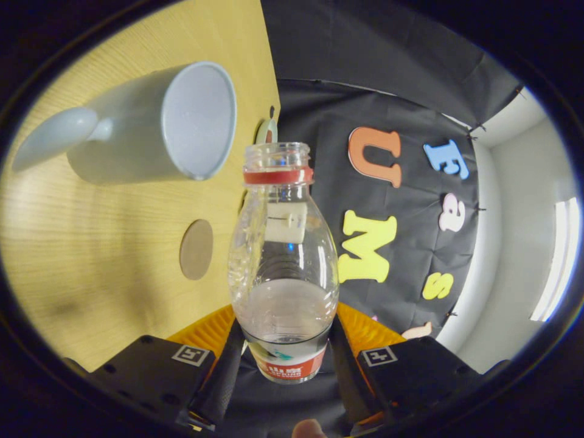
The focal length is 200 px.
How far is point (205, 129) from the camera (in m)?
0.087
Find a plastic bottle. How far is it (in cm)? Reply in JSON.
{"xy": [284, 267], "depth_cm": 8.9}
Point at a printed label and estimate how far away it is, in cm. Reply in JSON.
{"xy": [290, 370], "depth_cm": 10.3}
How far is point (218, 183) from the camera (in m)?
0.376
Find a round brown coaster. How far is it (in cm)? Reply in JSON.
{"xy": [196, 249], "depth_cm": 32.0}
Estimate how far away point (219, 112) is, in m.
0.096
